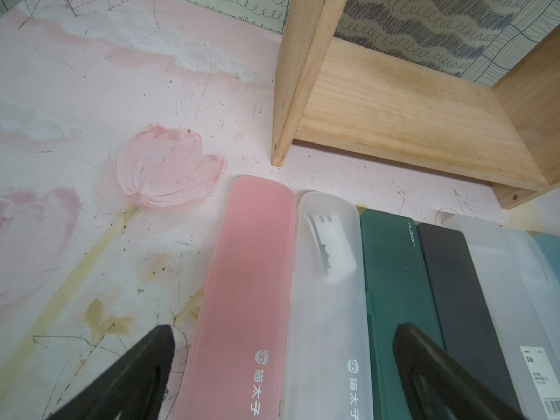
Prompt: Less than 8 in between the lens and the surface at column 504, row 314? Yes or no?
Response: no

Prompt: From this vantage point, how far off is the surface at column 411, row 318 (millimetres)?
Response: about 237 mm

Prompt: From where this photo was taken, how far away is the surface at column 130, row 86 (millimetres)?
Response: about 301 mm

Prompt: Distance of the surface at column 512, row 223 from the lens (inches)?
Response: about 14.5 in

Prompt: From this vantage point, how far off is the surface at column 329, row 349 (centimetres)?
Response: about 22.4 cm

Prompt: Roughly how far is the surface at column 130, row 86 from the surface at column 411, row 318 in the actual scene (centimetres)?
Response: about 41.3 cm

